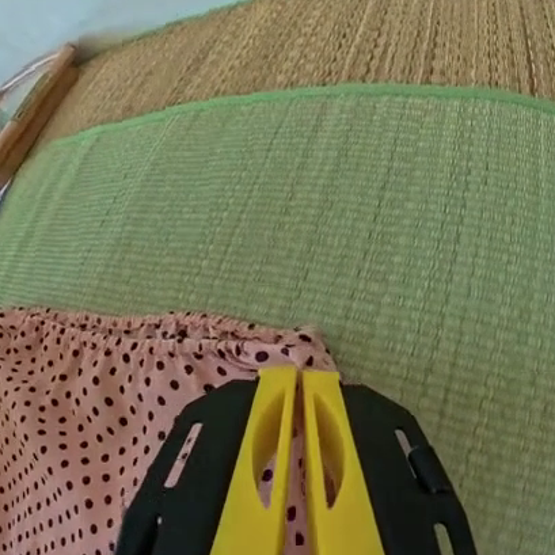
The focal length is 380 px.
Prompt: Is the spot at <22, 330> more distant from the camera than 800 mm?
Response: No.

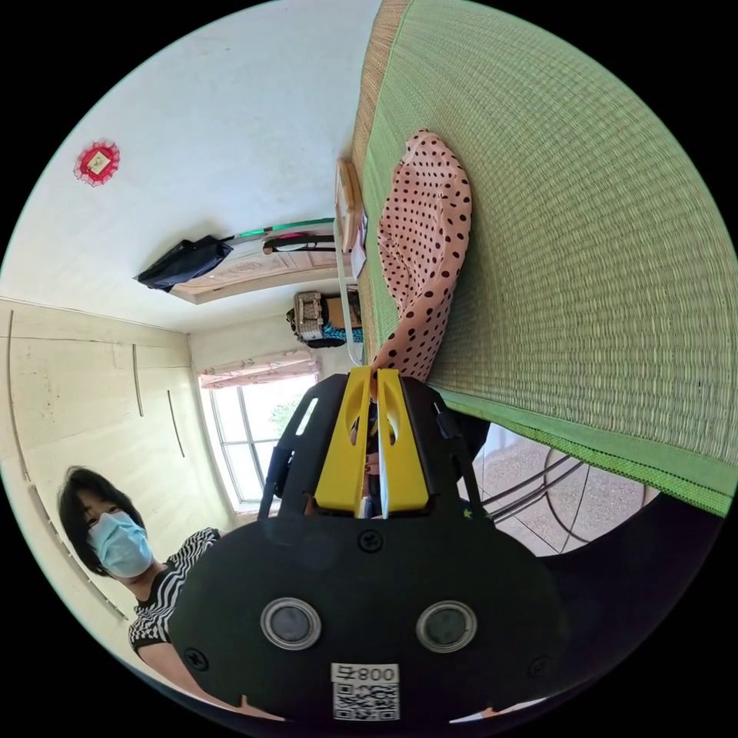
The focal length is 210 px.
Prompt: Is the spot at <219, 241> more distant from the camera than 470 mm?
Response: Yes.

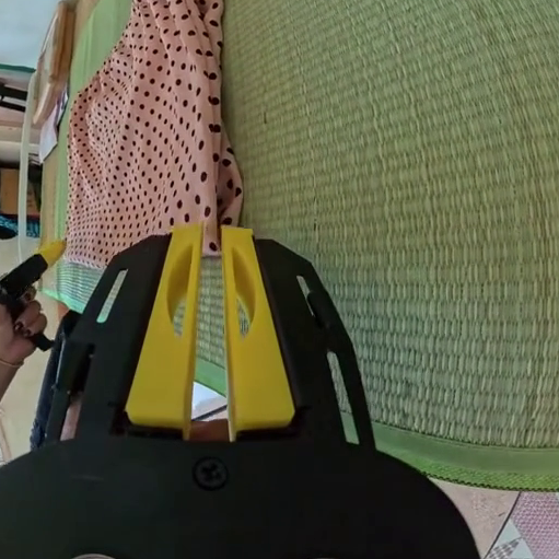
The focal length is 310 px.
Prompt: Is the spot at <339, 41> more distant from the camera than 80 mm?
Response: Yes.

